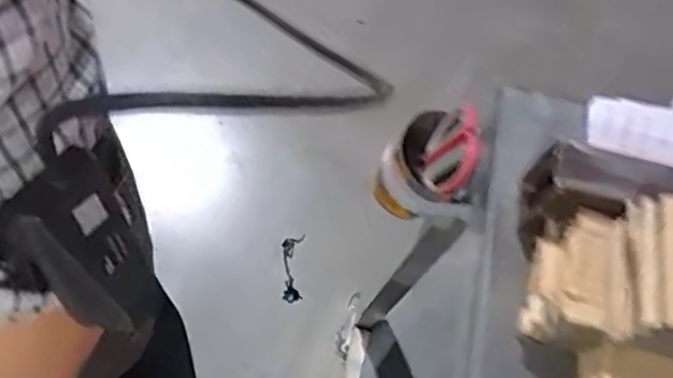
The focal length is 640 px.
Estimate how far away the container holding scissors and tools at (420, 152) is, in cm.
62.4
